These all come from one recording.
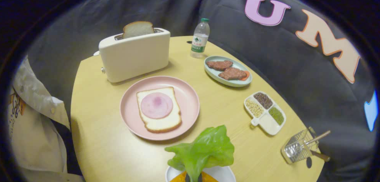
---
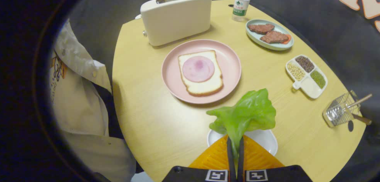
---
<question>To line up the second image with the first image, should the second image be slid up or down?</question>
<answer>Down.</answer>
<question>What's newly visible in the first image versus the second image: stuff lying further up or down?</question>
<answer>Up.</answer>
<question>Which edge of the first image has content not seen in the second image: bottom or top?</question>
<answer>Top.</answer>
